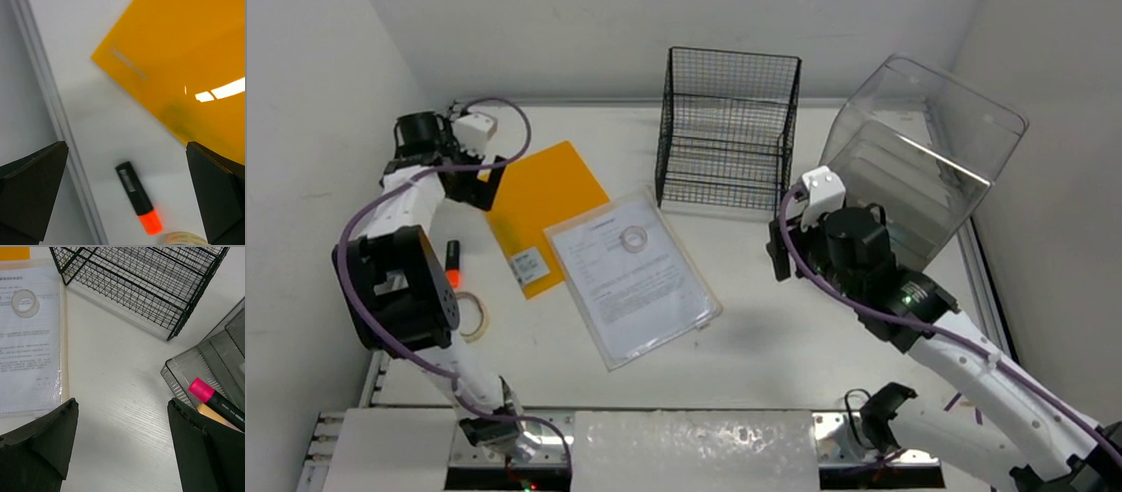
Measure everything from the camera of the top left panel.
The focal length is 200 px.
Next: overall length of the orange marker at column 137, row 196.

Estimated 10.6 centimeters.

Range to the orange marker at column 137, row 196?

Approximately 26.6 centimeters.

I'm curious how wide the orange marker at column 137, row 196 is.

I'd put it at 2.4 centimeters.

